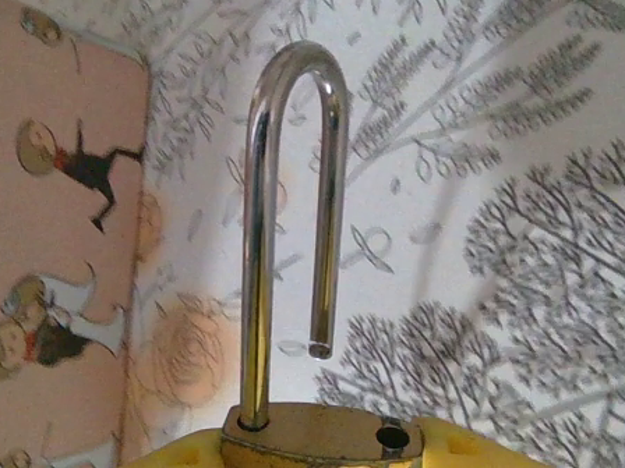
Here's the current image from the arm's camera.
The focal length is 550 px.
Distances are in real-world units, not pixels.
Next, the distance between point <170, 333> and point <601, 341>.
It's about 11cm.
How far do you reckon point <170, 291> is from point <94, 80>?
approx 6cm
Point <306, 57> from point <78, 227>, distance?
That's roughly 9cm.
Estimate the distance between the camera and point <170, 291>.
About 15cm.
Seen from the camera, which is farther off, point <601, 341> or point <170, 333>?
Point <170, 333> is more distant.
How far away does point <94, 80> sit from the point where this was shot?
That's 14cm.
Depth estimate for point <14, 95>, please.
Roughly 12cm from the viewpoint.
